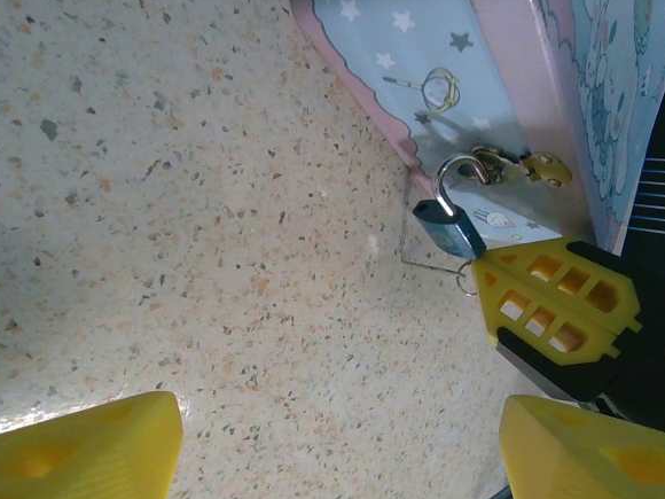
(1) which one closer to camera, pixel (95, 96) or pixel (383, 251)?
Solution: pixel (95, 96)
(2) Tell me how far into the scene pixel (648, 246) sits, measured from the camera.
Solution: 67.4 cm
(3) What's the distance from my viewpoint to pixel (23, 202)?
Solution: 9.7 cm
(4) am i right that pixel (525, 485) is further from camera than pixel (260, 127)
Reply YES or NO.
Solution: NO
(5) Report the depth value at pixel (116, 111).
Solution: 10.8 cm
